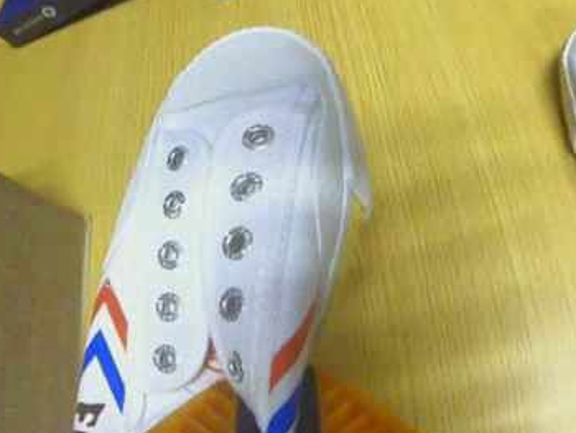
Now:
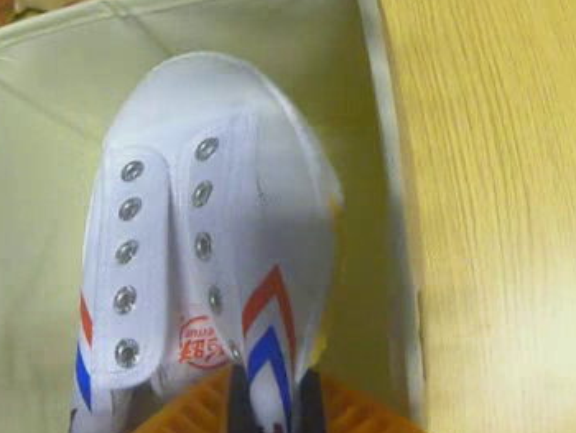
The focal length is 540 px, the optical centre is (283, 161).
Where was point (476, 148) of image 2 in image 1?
hidden
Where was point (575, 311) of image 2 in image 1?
hidden
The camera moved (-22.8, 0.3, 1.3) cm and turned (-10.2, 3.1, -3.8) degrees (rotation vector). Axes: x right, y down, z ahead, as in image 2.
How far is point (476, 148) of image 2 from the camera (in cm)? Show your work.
Same point in image 1: hidden, so can't triangulate
Depth by eye ≈ 31.8 cm
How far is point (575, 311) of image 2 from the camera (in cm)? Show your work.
Same point in image 1: hidden, so can't triangulate
Depth by eye ≈ 27.0 cm
